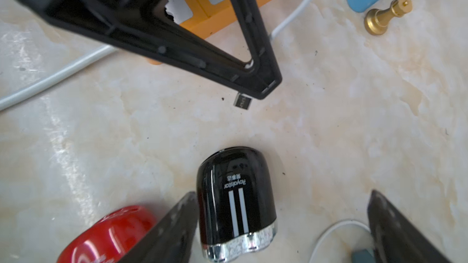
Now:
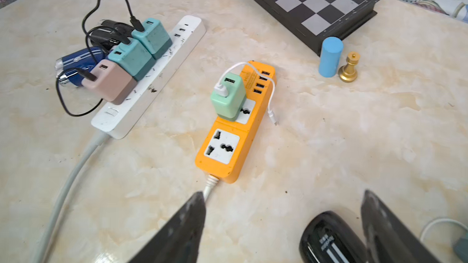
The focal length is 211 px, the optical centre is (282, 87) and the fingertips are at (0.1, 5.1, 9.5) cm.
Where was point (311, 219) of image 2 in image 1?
[232, 145]
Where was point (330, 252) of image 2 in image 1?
[232, 196]
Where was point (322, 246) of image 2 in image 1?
[227, 184]
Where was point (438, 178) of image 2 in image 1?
[385, 187]
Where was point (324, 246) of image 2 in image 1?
[229, 185]
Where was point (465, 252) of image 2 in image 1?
out of view
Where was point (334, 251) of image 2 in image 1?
[237, 196]
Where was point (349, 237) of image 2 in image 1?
[263, 190]
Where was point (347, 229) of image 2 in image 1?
[266, 181]
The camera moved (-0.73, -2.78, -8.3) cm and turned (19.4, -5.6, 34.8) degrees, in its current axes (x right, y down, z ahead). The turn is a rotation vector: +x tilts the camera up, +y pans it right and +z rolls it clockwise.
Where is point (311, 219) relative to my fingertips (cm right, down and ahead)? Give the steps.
Match in image 1: (232, 145)
Lens distortion: small, but non-square pixels can throw off triangulation
Estimated depth ~ 24.3 cm
Right of the camera ~ 3.3 cm
Down from the camera ~ 14.3 cm
From the fingertips = (right, down, depth) - fingertips = (3.3, 14.3, 24.3) - (0.1, 5.1, 9.5) = (3.2, 9.2, 14.8) cm
Would the fingertips close on that exact spot? no
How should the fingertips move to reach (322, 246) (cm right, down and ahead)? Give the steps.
Match in image 1: (227, 184)
Lens distortion: small, but non-square pixels can throw off triangulation
Estimated depth ~ 20.3 cm
Right of the camera ~ 3.9 cm
Down from the camera ~ 14.4 cm
From the fingertips = (right, down, depth) - fingertips = (3.9, 14.4, 20.3) - (0.1, 5.1, 9.5) = (3.8, 9.3, 10.8) cm
Would the fingertips close on that exact spot? no
